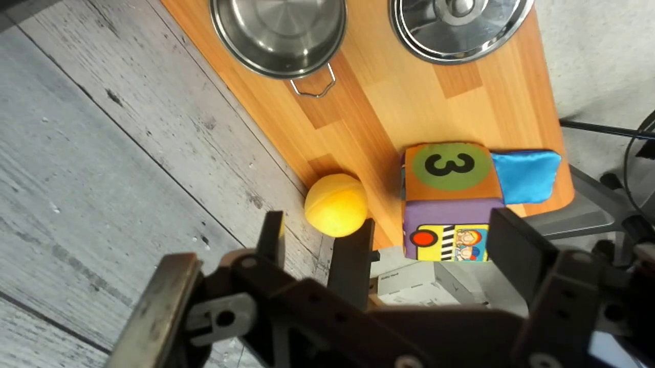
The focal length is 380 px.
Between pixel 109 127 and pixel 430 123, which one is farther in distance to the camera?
pixel 430 123

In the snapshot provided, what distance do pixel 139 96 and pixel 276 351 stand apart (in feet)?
0.858

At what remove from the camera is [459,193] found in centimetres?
36.5

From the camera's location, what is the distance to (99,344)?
0.725 feet

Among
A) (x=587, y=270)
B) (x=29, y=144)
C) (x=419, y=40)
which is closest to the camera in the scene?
(x=587, y=270)

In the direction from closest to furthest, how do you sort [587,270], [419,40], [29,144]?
1. [587,270]
2. [29,144]
3. [419,40]

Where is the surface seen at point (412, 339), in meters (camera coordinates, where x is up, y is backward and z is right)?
(-0.032, -0.078, 0.018)

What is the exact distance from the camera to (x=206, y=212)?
323 mm

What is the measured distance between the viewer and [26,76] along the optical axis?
0.226 metres

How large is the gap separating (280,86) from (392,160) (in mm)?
152

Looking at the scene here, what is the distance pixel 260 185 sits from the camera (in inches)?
15.71

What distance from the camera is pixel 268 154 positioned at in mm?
433

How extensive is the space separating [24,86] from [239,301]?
0.691 ft

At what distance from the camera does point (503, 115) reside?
368 millimetres

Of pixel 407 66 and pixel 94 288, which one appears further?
pixel 407 66

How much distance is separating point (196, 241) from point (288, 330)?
8.99 inches

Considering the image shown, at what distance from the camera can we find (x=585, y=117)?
102.6 cm

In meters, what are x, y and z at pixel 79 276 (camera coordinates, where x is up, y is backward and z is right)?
(-0.054, -0.221, -0.146)

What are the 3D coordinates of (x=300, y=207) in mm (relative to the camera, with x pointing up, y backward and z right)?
(-28, -460, -34)

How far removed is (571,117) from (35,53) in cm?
116.9

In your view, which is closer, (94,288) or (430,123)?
(94,288)

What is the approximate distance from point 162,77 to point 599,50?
3.342ft

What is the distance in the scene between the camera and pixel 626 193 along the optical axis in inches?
38.28
